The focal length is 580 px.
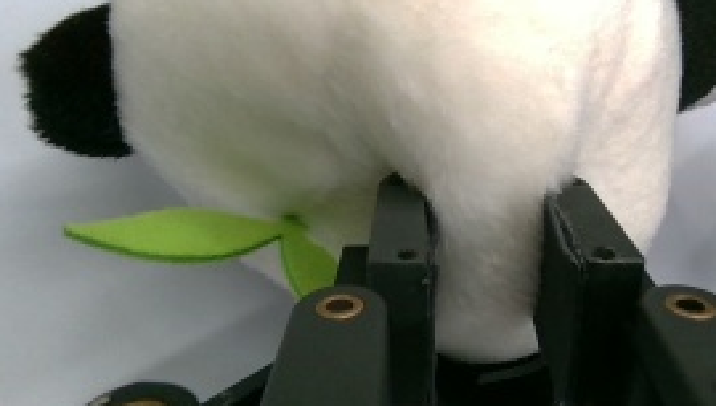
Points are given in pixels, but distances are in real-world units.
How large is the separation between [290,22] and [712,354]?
8.2 centimetres

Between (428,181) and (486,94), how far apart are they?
1.7 centimetres

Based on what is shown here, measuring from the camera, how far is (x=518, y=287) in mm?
94

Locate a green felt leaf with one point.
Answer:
[179,234]

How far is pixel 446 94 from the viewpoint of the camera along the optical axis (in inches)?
3.27

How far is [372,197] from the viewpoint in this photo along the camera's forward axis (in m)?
0.106

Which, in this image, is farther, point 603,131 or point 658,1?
point 658,1

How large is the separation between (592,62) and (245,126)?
6.1 cm

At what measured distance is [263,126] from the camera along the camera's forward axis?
0.103 metres

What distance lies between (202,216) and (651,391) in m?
0.081

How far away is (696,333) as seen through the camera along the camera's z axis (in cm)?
6.1

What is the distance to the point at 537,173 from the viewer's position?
3.40 inches

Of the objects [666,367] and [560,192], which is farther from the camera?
[560,192]

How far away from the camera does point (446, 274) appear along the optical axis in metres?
0.096

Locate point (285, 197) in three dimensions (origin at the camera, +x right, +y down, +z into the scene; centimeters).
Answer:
(-1.4, -0.1, 11.7)

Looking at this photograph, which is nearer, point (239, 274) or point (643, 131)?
point (643, 131)

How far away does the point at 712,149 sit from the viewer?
0.304 m

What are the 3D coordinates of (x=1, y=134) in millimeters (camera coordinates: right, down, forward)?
(-93, -18, 163)
